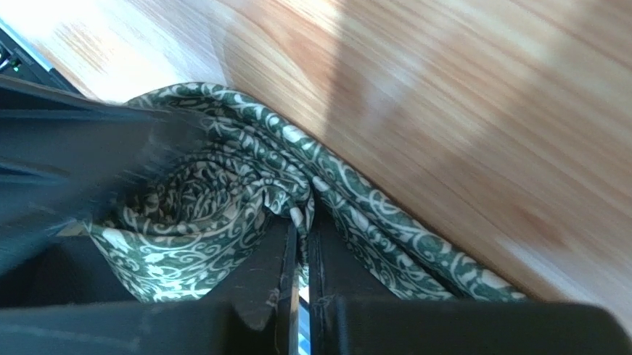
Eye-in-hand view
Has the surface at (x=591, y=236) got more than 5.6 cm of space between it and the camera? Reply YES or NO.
YES.
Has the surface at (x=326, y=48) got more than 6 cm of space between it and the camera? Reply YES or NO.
YES.
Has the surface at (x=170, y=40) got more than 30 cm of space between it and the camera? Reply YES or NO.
NO.
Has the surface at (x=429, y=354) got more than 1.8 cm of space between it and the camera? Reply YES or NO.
YES.
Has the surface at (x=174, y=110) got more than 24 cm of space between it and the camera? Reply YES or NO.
NO.
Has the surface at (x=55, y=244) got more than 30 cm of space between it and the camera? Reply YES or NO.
NO.
